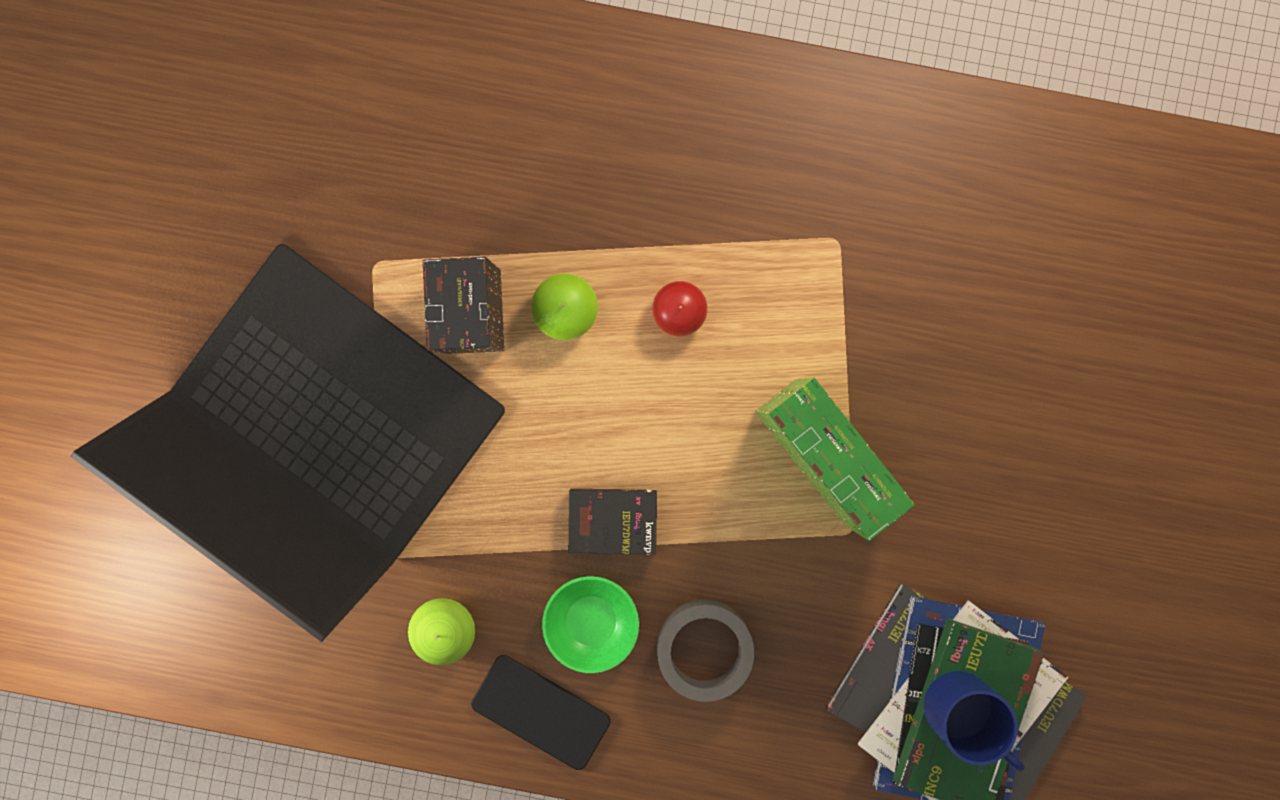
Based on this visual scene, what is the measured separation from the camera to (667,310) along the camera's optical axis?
5.690ft

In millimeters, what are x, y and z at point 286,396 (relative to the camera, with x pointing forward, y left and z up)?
(1776, 388, 4)

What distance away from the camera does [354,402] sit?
1.776m

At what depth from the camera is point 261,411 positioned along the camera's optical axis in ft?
5.826

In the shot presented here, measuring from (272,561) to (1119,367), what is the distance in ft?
3.069

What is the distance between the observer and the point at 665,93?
1.787 m

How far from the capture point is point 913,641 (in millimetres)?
1745

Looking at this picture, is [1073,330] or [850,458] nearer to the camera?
[850,458]

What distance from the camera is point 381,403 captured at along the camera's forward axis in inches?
69.94

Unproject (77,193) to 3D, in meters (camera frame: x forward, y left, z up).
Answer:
(1.789, 0.621, 0.228)

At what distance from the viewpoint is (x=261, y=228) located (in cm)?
178.8

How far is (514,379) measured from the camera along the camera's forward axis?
1788 millimetres

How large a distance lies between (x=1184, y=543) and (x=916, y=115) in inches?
21.95

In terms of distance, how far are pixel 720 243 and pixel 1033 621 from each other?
53.6cm

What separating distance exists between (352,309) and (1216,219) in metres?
0.956

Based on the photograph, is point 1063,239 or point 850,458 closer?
point 850,458

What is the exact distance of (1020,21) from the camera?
249.3 centimetres

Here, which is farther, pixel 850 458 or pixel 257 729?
pixel 257 729

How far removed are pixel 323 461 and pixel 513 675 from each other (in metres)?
0.314

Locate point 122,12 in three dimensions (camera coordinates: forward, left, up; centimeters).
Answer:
(178.7, 57.1, 42.8)

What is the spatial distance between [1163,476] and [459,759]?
0.838 metres
